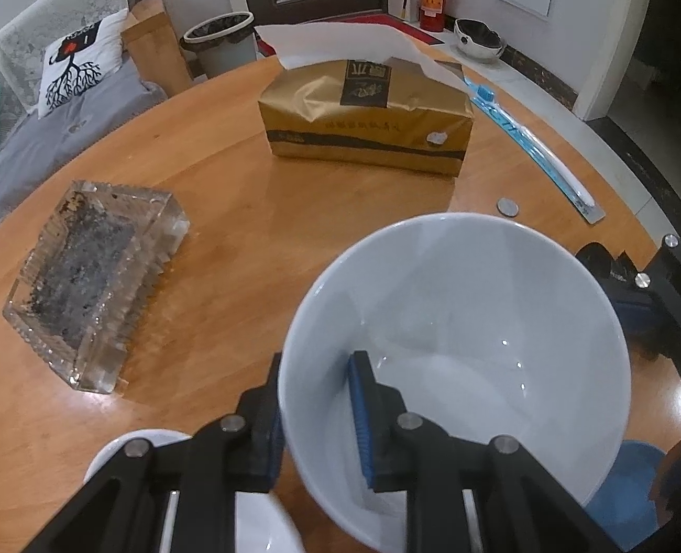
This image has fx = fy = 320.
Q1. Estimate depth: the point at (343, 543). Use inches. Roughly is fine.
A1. 5in

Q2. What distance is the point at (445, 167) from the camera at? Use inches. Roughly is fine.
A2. 9in

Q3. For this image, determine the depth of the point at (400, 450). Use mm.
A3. 72mm

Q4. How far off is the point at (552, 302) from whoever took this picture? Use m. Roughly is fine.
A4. 0.11m

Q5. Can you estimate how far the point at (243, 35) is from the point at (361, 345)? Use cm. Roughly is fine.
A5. 123cm

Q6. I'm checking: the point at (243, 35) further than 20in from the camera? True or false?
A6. true

